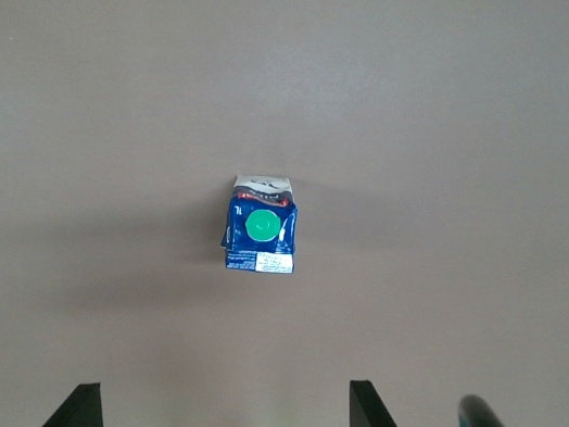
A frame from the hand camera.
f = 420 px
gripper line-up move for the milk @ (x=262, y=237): 2 centimetres to the right, 3 centimetres up
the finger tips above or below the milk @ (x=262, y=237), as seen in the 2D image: below
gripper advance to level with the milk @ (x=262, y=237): 26 centimetres
